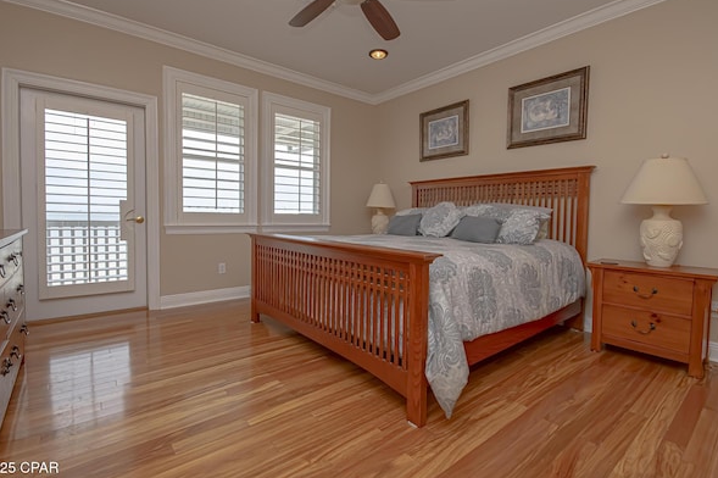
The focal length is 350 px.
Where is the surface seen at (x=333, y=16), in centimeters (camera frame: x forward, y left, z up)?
(297, 22, 194)

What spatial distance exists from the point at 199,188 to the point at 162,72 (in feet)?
3.82

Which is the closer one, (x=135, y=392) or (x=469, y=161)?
(x=135, y=392)

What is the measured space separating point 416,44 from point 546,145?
5.32 feet

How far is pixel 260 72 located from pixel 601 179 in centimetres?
367

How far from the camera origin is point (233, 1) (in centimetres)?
280

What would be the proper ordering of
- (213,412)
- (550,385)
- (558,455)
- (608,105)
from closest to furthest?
(558,455) → (213,412) → (550,385) → (608,105)

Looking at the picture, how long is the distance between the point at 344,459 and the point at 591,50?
359 cm

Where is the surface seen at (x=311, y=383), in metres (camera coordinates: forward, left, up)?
(2.03, 0.27, -0.83)

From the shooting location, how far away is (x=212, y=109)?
373cm

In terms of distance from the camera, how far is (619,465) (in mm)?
1386

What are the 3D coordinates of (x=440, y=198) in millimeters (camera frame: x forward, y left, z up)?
(4191, -995, 500)

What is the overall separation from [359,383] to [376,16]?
91.1 inches

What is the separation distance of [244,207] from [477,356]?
305cm

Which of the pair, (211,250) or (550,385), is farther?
(211,250)

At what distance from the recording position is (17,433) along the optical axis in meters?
1.53

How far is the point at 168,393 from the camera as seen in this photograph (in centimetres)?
189

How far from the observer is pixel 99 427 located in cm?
159

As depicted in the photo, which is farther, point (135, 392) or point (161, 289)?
point (161, 289)

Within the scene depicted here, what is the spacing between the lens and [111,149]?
3.23 m

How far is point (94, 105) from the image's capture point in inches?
123

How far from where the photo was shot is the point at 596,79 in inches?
115

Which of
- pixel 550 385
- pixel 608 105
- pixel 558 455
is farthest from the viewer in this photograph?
pixel 608 105
